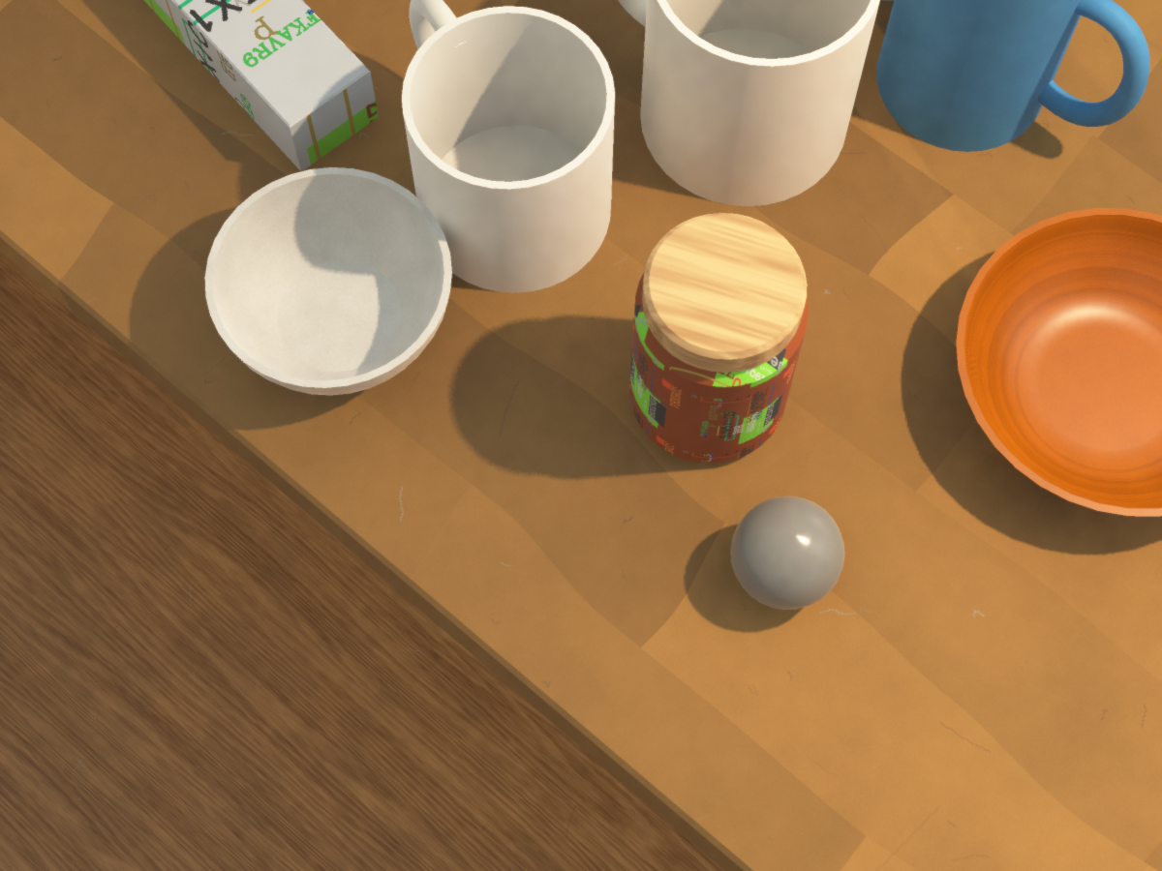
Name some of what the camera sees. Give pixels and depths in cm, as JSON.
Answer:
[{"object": "mug", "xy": [996, 68], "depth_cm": 74.2}, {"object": "jar", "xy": [717, 337], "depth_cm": 65.6}]

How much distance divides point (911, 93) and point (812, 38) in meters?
0.053

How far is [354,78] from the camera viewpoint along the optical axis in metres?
0.771

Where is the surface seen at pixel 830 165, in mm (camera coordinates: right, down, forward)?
(105, -114, 794)

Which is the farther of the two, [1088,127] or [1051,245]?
[1088,127]

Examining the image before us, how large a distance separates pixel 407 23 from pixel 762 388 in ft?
0.851

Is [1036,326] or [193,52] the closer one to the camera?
[1036,326]

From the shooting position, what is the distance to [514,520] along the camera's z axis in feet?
2.420

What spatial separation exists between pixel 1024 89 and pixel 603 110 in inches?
6.81

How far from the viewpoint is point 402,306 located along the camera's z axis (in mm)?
767

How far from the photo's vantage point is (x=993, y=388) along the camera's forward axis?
2.447 feet

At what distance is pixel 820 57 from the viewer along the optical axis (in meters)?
0.695

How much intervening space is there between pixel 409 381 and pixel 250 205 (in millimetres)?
94

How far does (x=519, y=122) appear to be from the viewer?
0.798m

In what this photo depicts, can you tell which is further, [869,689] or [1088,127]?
[1088,127]

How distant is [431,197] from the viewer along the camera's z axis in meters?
0.730

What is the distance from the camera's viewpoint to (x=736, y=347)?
0.654 m

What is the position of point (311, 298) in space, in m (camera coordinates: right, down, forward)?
(-0.110, -0.056, 0.769)
